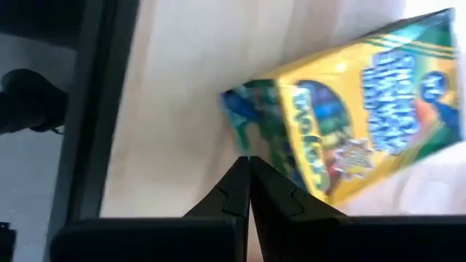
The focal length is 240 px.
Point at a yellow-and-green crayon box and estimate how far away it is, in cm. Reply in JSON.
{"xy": [365, 97], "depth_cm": 10.4}
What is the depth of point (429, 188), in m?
0.15
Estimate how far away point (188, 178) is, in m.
0.12
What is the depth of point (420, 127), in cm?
11.3
